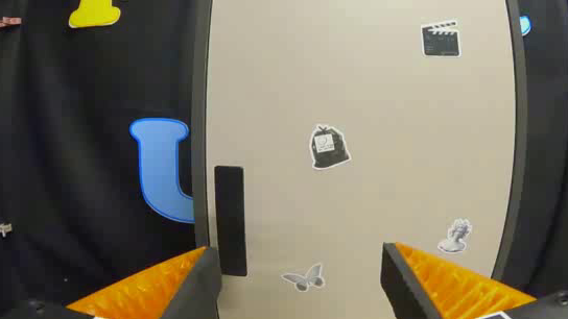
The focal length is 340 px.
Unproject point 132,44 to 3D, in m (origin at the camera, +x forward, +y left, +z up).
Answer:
(0.781, 0.402, 0.327)

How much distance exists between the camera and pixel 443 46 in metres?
0.316

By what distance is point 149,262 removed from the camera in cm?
85.7

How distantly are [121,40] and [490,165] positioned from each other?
876mm

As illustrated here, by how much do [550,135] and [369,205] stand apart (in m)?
0.880

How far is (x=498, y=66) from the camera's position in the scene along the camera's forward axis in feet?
1.014

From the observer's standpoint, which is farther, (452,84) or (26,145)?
(26,145)

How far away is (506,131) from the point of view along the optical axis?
1.048ft

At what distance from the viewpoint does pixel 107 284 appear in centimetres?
87.2

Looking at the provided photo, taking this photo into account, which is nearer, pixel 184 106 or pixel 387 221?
pixel 387 221

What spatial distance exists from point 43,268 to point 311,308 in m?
0.922

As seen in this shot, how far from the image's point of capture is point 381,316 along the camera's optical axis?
0.385 m

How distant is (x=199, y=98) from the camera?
1.212 feet

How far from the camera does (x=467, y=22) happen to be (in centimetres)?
30.7

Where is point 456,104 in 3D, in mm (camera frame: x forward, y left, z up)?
(324, -182, 61)

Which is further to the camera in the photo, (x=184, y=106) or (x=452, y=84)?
(x=184, y=106)

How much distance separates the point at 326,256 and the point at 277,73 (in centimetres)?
23.9

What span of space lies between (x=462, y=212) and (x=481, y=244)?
0.060 m

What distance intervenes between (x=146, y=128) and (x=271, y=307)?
60.4cm

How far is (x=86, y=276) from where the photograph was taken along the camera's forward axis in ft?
2.831

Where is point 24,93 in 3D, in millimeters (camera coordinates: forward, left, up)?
(774, 765, 178)
